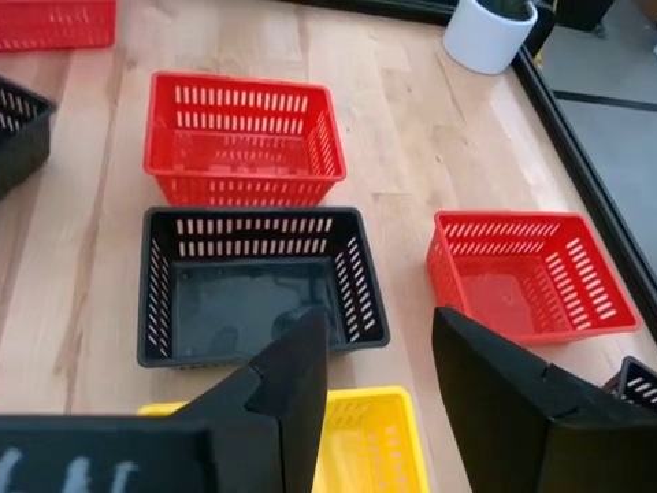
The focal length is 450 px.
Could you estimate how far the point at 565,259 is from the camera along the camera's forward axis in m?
0.40

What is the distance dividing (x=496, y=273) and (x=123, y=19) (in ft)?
1.53

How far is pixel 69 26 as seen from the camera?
414 millimetres

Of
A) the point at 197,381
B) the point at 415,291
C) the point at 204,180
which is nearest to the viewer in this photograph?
the point at 197,381

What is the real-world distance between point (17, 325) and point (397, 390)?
25.1 cm

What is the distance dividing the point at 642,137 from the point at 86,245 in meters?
2.58

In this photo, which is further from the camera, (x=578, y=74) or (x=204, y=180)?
(x=578, y=74)

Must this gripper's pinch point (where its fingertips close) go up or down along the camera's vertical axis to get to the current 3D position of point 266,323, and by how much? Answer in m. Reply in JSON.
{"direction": "down", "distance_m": 0.038}

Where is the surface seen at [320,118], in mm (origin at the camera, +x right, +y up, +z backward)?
(-7, 117, -406)

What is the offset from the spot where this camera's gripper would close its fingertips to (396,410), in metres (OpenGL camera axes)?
(0.028, -0.078, -0.153)

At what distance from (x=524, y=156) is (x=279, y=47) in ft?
1.02

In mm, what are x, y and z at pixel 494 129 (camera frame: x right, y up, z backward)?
(198, 139, -522)

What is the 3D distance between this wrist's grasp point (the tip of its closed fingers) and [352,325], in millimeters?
223

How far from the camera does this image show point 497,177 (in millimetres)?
477

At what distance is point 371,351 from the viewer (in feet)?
1.11

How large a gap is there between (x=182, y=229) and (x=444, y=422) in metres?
0.23

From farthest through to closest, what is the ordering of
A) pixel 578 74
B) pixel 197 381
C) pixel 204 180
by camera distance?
pixel 578 74
pixel 204 180
pixel 197 381

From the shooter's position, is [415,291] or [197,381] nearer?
[197,381]

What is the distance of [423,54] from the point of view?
573 mm

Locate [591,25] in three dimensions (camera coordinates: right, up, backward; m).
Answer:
(1.593, 1.337, -2.627)

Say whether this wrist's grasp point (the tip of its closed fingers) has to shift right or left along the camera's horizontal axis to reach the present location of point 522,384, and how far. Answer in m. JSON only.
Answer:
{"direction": "right", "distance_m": 0.017}

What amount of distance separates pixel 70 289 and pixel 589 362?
0.42 metres

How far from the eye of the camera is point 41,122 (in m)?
0.32

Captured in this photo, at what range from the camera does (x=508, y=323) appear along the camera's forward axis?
378mm

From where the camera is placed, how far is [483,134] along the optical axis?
51.1 centimetres

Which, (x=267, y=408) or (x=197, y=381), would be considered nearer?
(x=267, y=408)

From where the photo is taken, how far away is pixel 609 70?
2452mm
